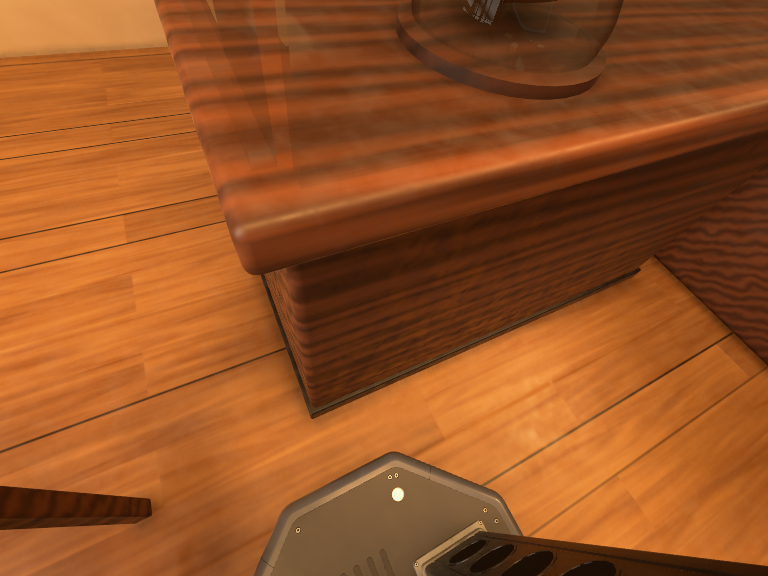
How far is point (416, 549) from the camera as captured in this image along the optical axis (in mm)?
554

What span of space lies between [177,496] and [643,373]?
1.294 meters

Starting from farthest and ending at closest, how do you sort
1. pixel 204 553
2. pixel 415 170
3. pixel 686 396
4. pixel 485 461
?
pixel 686 396 > pixel 485 461 > pixel 204 553 > pixel 415 170

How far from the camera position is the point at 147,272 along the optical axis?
1.042 metres

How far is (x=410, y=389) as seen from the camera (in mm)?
949

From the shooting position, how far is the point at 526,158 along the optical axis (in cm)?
32.9

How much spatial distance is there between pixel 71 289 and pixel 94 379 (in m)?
0.301

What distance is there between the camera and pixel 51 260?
1.024 meters

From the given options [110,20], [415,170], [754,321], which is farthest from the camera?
[110,20]

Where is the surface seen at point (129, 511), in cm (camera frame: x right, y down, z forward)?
(-47.6, 41.8, 65.2)

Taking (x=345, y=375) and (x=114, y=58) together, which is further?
(x=114, y=58)

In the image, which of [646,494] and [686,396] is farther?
[686,396]

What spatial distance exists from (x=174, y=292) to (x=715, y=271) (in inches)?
68.44

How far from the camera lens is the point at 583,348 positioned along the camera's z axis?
42.84 inches

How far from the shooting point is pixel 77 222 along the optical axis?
1.107 metres

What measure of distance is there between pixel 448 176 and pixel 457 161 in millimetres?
23

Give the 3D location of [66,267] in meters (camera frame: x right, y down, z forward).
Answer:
(-0.926, -0.060, 1.018)

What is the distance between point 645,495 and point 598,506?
138 millimetres

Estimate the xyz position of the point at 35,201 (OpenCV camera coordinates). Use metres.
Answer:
(-1.129, -0.280, 1.130)

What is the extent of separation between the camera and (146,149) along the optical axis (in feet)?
4.341

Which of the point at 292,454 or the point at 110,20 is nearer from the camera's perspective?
the point at 292,454

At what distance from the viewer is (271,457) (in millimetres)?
820

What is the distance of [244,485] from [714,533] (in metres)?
1.131
